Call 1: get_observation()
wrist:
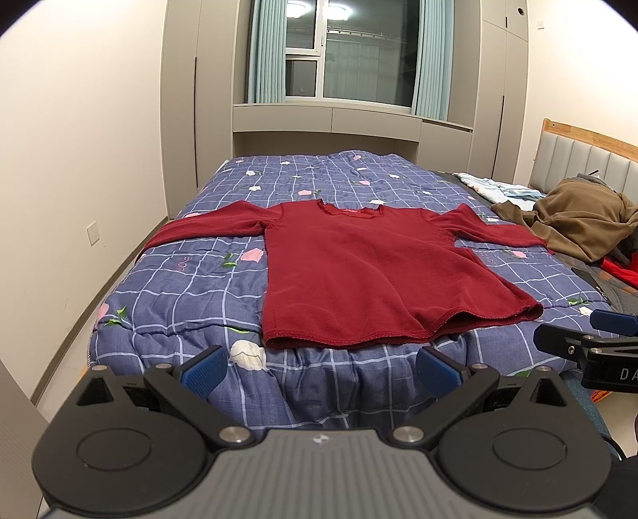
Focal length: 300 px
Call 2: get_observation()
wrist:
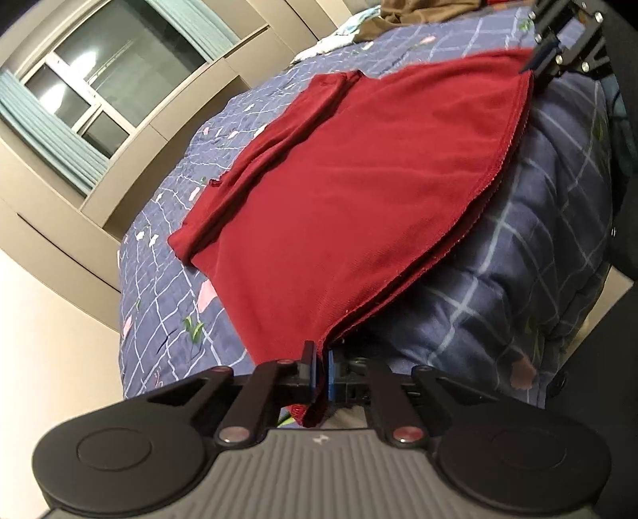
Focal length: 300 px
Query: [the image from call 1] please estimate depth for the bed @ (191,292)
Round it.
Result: ~0.4m
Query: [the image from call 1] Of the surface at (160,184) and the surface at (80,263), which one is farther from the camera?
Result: the surface at (160,184)
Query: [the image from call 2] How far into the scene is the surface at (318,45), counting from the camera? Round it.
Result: ~1.2m
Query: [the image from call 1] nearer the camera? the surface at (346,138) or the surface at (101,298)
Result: the surface at (101,298)
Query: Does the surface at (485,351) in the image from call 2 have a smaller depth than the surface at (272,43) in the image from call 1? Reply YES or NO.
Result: YES
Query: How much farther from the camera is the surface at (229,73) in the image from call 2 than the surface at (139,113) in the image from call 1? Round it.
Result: 0.2m
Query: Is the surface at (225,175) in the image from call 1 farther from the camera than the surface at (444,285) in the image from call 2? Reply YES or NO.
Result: YES
